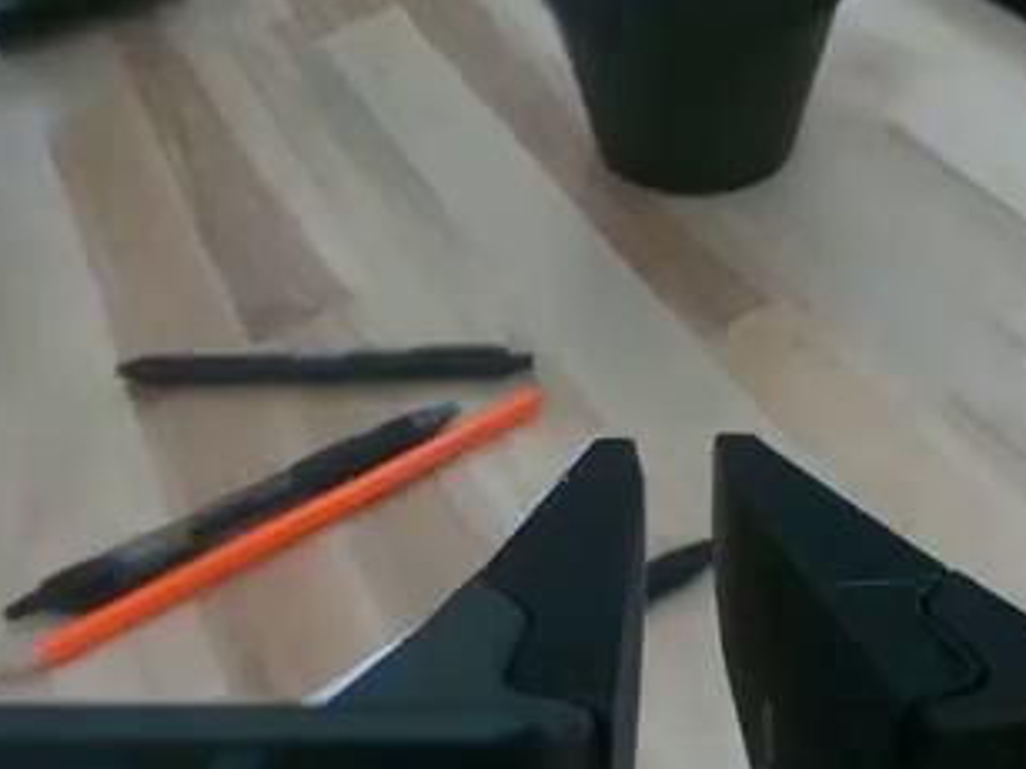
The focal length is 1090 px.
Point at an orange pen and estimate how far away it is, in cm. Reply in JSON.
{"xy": [469, 432], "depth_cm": 34.4}
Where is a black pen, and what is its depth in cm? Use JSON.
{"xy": [148, 553], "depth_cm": 32.2}
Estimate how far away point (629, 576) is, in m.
0.077
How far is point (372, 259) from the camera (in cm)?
41.3
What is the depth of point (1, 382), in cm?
38.4
